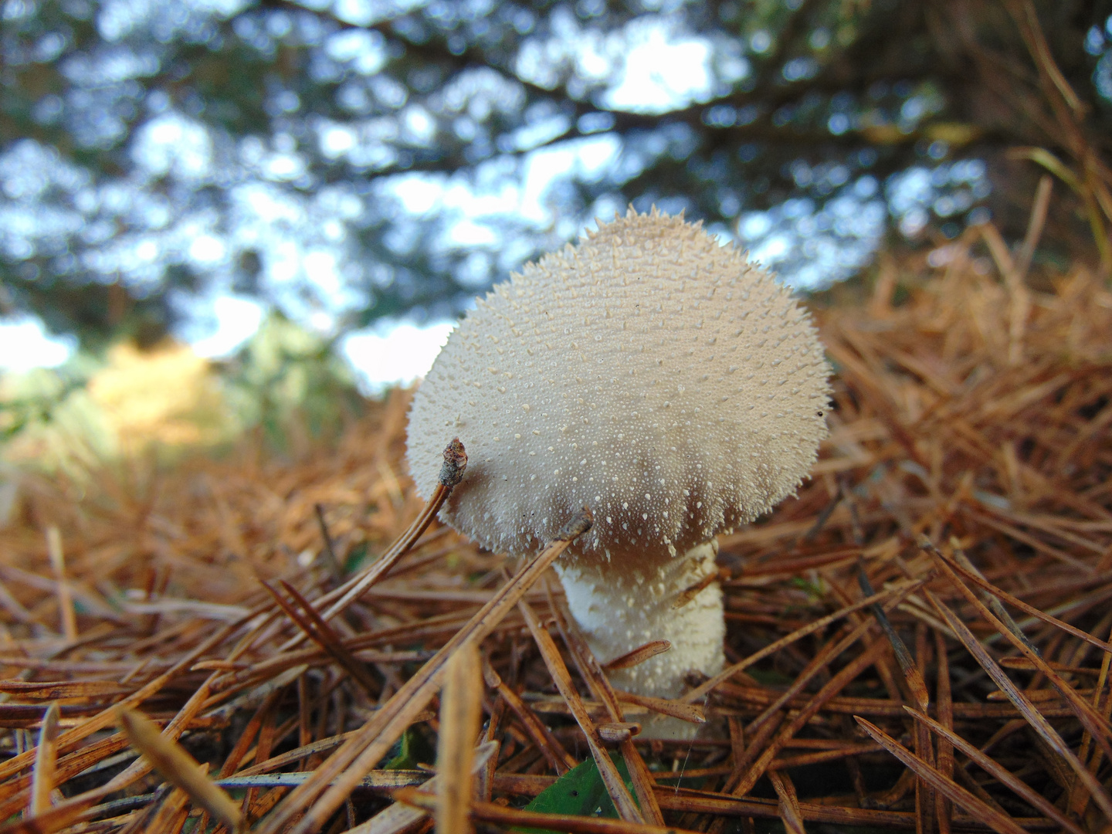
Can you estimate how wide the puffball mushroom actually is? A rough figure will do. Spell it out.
Five centimetres

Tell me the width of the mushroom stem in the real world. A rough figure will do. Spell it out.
Two centimetres

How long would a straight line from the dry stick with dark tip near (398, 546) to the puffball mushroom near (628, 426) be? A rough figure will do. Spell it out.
Three centimetres

